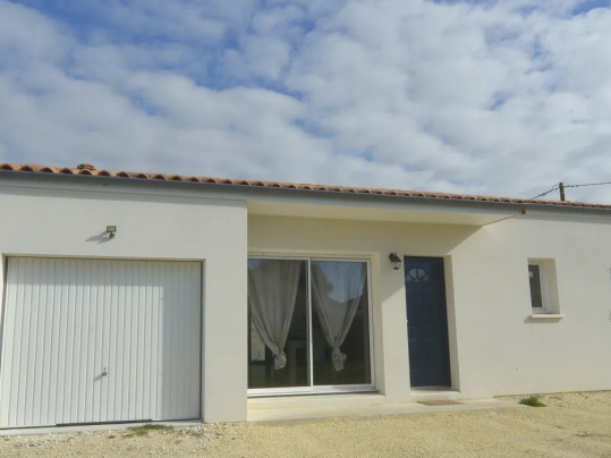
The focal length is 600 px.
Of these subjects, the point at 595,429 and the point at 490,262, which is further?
the point at 490,262

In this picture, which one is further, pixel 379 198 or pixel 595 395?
pixel 595 395

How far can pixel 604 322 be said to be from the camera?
9.68 m

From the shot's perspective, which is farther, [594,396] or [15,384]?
[594,396]

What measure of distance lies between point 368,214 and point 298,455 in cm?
376

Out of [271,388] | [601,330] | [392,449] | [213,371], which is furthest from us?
[601,330]

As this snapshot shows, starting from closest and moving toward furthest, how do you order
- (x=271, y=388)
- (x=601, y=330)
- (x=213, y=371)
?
(x=213, y=371) → (x=271, y=388) → (x=601, y=330)

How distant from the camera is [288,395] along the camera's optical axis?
8.06 metres

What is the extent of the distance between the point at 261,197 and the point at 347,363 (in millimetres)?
2804

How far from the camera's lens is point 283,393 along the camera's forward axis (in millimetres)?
8041

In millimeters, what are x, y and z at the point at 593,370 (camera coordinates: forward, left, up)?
(9435, -4368, -2172)

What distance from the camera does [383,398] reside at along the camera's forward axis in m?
8.17

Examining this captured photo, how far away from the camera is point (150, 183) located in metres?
6.71

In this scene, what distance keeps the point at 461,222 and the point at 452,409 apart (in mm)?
2756

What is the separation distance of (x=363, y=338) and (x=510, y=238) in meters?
2.76

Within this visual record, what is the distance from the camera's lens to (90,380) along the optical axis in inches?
248

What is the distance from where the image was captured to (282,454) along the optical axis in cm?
534

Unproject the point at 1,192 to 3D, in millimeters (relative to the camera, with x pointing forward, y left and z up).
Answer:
(6220, 3225, 384)

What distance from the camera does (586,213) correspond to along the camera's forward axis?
979 centimetres

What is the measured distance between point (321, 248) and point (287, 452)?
344 cm

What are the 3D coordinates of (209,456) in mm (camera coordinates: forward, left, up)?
(5251, 866, -2020)

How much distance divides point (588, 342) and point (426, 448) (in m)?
5.05

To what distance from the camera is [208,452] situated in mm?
5367
